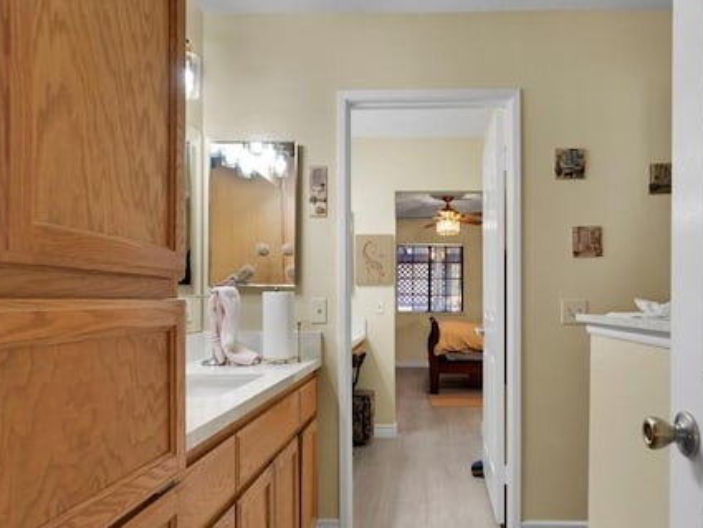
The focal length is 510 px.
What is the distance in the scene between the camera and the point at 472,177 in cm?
436

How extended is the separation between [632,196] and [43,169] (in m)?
2.47

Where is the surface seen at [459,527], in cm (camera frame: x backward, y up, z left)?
(-248, -136, -56)

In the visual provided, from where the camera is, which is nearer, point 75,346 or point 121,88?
point 75,346

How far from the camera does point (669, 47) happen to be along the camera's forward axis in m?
2.39

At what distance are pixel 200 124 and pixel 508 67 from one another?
154 cm

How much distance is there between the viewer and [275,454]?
1.76 m

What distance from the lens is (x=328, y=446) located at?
2.46 meters

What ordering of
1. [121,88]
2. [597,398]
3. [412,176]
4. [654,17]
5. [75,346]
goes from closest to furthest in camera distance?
[75,346] → [121,88] → [597,398] → [654,17] → [412,176]

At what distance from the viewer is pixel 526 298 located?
2404 millimetres

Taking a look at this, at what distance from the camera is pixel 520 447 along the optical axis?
92.6 inches

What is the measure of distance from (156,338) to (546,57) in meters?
2.35

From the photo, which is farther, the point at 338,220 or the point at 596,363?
the point at 338,220

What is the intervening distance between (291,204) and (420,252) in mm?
6960

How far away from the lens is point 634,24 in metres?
2.42

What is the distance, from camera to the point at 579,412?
7.65 ft

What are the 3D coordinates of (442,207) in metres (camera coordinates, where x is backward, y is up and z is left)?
(-8.25, 0.90, -1.51)

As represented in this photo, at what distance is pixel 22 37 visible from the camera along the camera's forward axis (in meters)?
0.60

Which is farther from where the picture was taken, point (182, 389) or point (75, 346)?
point (182, 389)

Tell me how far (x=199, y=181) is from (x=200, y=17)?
31.1 inches

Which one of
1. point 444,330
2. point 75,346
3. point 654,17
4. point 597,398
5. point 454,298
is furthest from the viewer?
point 454,298

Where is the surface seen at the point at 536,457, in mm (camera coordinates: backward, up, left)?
(-2344, -951, -910)

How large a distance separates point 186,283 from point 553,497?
204 cm
